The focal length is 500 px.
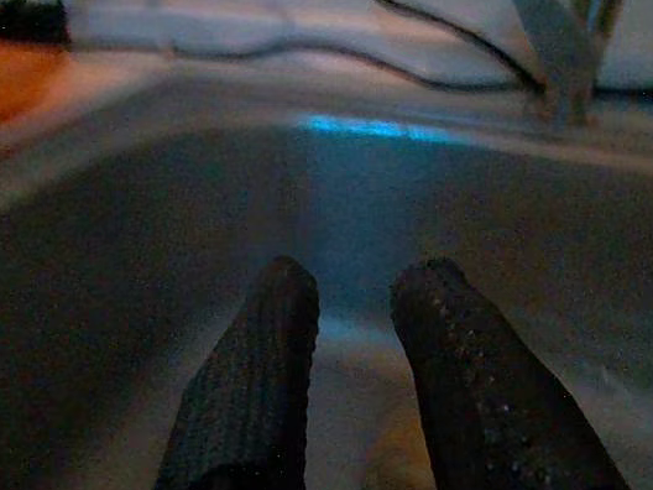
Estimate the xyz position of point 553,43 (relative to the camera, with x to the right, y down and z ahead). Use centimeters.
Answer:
(11.6, -10.3, 25.4)

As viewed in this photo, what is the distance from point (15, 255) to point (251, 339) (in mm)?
183

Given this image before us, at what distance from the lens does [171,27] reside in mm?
390

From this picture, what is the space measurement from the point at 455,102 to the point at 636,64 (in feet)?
0.394

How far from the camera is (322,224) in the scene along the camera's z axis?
12.73 inches

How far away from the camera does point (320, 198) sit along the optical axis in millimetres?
316

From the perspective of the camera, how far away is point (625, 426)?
316 millimetres

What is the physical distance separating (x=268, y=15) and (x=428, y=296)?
0.340 metres

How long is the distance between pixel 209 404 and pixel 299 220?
261mm

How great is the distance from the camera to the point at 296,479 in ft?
0.212

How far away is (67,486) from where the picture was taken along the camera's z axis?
24.7 centimetres

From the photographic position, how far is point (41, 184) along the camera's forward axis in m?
0.220

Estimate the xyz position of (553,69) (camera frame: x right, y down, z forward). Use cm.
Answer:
(12.1, -9.4, 26.4)

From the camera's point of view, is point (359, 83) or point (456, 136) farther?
point (359, 83)

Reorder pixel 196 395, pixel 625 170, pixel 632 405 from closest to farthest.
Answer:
pixel 196 395, pixel 625 170, pixel 632 405

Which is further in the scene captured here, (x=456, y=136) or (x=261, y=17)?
(x=261, y=17)

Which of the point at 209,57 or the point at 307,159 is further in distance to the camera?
the point at 209,57

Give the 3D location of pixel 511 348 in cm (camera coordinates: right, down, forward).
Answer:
(2.6, 1.4, 7.0)

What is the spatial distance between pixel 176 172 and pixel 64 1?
0.755 ft

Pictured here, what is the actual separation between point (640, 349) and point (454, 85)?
0.208 m

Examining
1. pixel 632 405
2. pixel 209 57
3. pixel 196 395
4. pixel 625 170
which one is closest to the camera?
pixel 196 395

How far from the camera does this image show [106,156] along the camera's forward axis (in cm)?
25.1

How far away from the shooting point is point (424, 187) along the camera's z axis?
301mm
